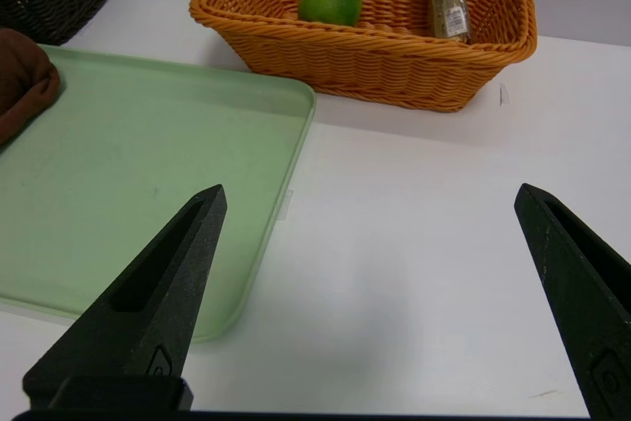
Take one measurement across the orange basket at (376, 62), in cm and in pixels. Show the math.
Actual size ≈ 25.6 cm
Edges: (239, 55), (529, 55)
Size in pixels = 529 − 239 = 290 px
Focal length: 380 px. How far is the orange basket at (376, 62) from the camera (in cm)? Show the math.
Depth = focal length × actual size / size in pixels = 380 × 25.6 / 290 = 33.5 cm
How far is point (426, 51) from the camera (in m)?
0.296
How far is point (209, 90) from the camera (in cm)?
39.2
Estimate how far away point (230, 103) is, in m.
0.380
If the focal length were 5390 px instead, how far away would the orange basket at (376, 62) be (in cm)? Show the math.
Depth = focal length × actual size / size in pixels = 5390 × 25.6 / 290 = 475.8 cm
